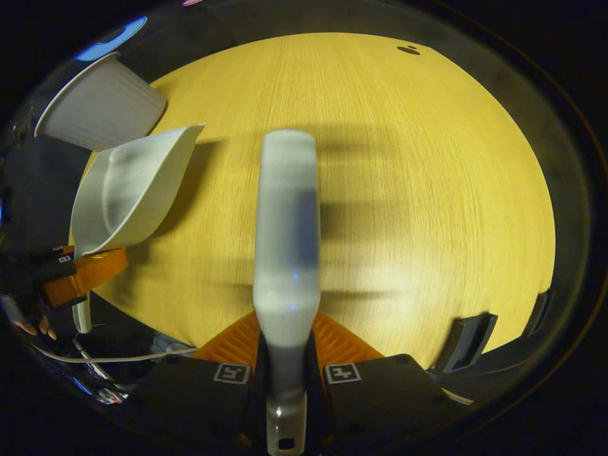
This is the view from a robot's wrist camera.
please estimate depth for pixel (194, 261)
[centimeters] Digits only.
19.0
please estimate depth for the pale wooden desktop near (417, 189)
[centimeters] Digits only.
17.0
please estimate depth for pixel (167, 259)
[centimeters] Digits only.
19.5
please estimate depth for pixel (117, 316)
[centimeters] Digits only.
55.2
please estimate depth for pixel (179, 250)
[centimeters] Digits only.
19.4
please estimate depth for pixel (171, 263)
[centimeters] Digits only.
19.4
